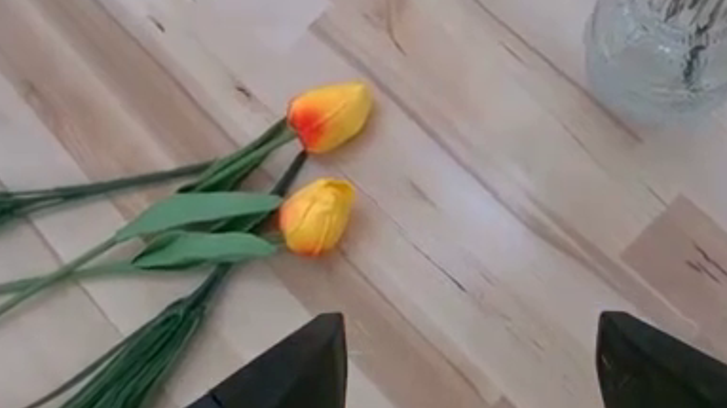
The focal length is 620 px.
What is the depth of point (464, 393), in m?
0.304
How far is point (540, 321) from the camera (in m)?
0.303
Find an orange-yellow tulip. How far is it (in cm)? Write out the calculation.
Location: (314, 215)
Edge pixels: (301, 254), (325, 178)
Apparent size = √((325 − 301)² + (254 − 178)²) = 80 px
Physical size ≈ 4.0 cm
Depth = focal length × physical size ÷ apparent size = 620 × 4.0 ÷ 80 = 31.0 cm
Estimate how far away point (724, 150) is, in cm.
30.0
